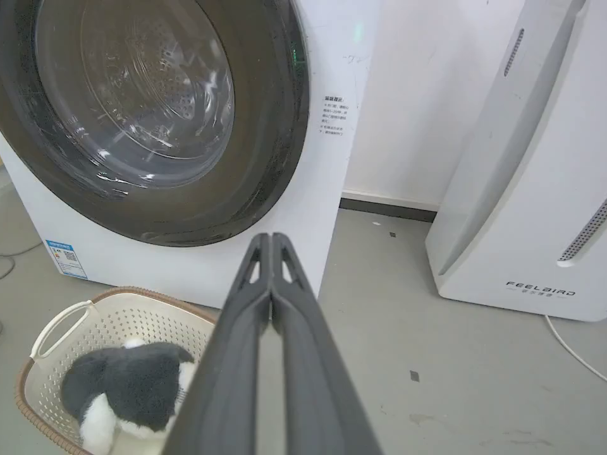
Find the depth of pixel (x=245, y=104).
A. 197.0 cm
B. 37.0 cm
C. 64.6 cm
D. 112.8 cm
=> B. 37.0 cm
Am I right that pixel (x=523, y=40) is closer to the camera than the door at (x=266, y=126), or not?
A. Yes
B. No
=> B. No
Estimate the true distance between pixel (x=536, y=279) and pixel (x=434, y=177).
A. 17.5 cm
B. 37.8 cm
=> B. 37.8 cm
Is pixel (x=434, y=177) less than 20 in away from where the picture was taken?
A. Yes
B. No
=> B. No
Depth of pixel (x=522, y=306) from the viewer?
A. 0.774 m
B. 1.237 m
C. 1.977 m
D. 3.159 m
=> A. 0.774 m
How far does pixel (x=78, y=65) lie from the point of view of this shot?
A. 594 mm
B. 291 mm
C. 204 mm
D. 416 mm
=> D. 416 mm
